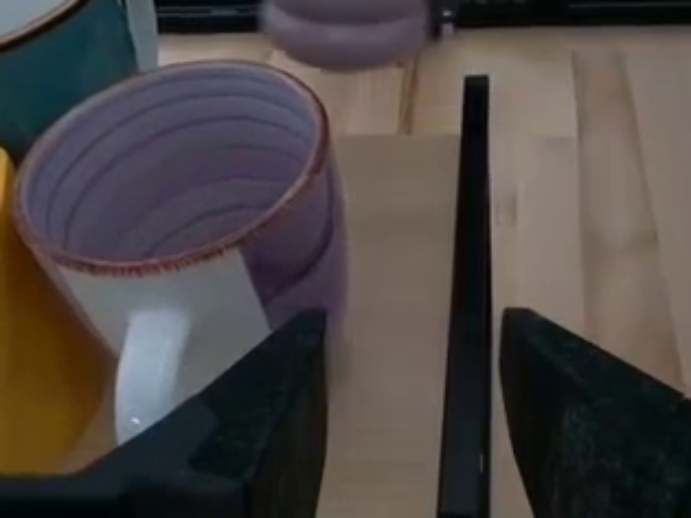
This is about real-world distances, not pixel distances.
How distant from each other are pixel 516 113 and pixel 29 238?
1.594 feet

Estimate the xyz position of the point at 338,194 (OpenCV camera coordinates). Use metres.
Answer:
(-0.002, -0.019, 0.204)

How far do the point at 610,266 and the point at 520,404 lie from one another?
0.41 metres

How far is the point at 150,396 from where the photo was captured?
16.3 cm

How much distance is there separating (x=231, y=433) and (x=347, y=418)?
18.9 centimetres

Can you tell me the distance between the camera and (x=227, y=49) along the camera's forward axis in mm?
705

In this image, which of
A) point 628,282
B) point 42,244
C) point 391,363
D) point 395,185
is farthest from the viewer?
point 628,282

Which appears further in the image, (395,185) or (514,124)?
(514,124)

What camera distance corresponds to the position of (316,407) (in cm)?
9.6

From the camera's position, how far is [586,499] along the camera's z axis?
0.08 m

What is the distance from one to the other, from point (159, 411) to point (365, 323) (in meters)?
0.13

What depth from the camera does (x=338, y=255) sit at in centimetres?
21.1

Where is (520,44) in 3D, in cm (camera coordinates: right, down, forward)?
(16.7, -20.4, 66.4)

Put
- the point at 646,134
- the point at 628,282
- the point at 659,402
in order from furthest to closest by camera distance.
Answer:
the point at 646,134 > the point at 628,282 > the point at 659,402

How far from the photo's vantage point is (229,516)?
0.06 m

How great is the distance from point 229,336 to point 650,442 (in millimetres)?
129

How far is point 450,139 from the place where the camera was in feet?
1.13

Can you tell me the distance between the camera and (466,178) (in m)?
0.27

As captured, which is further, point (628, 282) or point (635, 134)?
point (635, 134)

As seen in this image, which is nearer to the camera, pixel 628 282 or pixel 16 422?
pixel 16 422

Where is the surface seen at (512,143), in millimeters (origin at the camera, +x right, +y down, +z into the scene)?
(135, -93, 567)

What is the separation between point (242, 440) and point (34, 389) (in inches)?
7.11

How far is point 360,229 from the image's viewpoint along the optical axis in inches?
12.22
